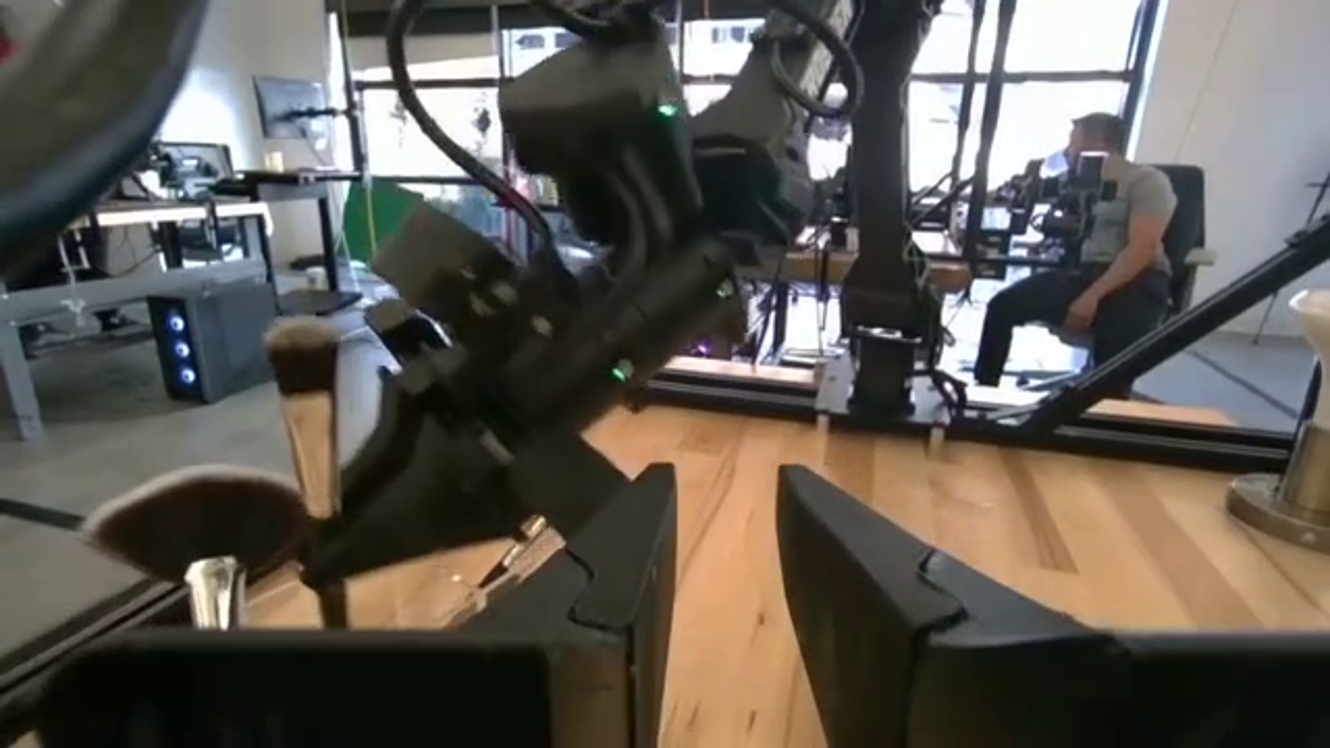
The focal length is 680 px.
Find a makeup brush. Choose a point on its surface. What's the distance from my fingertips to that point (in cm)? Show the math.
Where the fingertips would meet: at (732, 498), depth ~ 11.0 cm
Makeup brush: at (210, 522), depth ~ 25.8 cm
Ahead = object depth - fingertip depth = 25.8 - 11.0 = 14.8 cm
Right of the fingertips ~ -18.7 cm
Down from the fingertips ~ 3.6 cm
Straight-line distance = sqrt(ahead**2 + right**2 + down**2) = sqrt(14.8**2 + (-18.7)**2 + 3.6**2) = 24.1 cm
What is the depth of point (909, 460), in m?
0.605
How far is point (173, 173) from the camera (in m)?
3.391
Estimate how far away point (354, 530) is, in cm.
23.7
